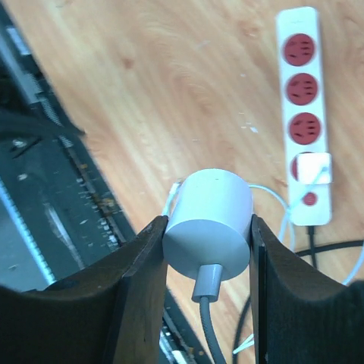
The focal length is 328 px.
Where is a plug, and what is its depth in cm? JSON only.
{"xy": [208, 216], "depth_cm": 11.8}
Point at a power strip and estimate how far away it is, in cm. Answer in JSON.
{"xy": [304, 113], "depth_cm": 37.0}
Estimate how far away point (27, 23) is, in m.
0.476
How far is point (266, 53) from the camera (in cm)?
40.6
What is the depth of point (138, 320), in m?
0.088
